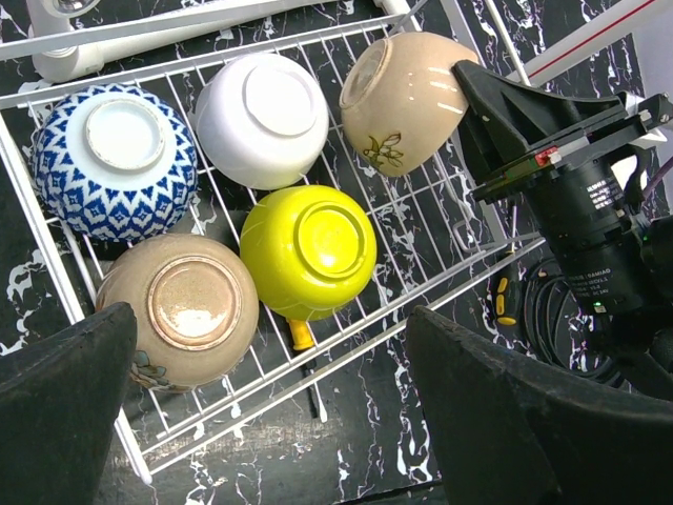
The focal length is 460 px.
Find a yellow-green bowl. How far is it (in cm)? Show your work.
Position in the image: (308, 234)
Edges: (282, 189), (337, 309)
Span in pixels = √((337 − 282)² + (309 − 189)²) = 132 px
Physical span ≈ 9.9 cm
Depth = focal length × physical span / span in pixels = 460 × 9.9 / 132 = 34.5 cm
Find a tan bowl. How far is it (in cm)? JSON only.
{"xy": [404, 104], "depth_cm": 31.8}
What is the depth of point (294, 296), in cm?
33.2
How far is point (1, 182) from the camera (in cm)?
34.5
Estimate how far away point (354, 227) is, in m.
0.34
